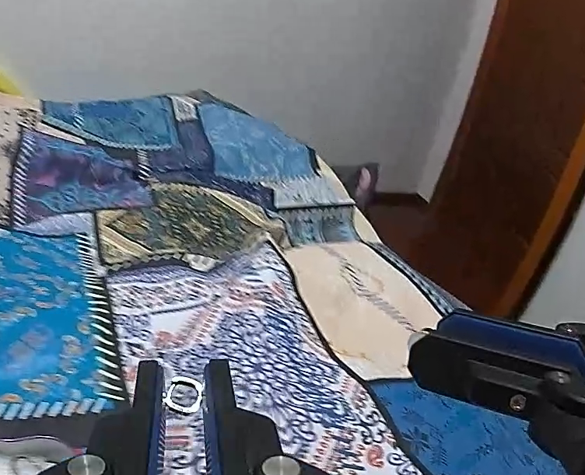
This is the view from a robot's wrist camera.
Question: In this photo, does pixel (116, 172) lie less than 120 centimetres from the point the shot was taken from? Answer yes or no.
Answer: Yes.

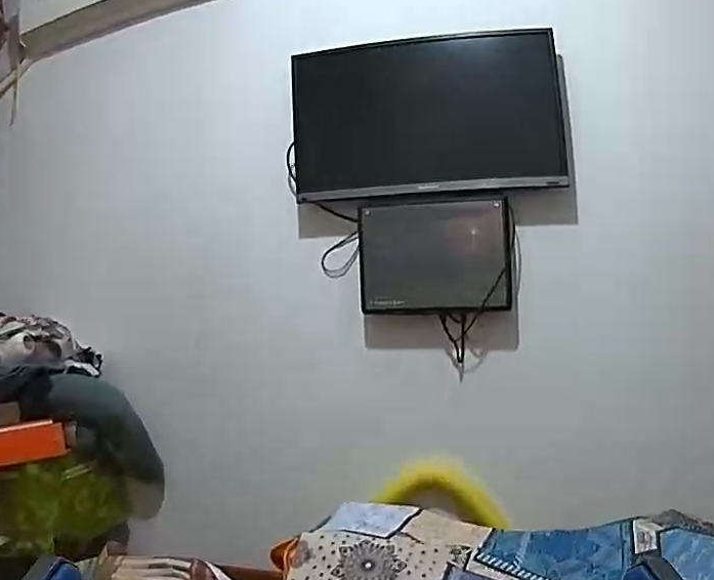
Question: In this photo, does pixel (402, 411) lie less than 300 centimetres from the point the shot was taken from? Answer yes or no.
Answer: Yes.

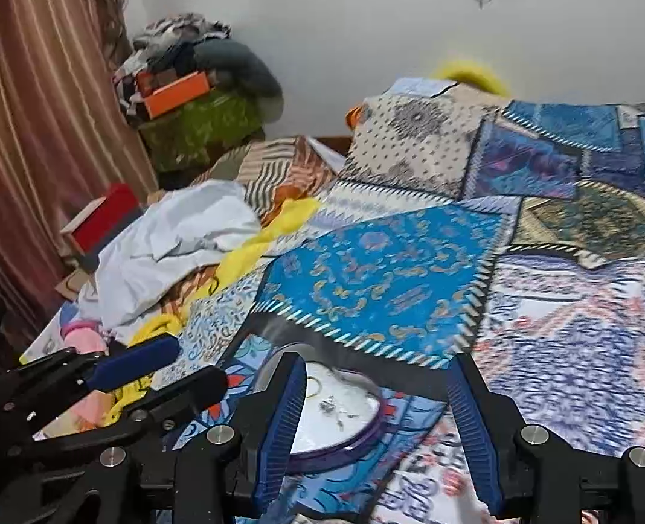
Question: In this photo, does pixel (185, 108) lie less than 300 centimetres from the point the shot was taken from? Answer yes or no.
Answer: Yes.

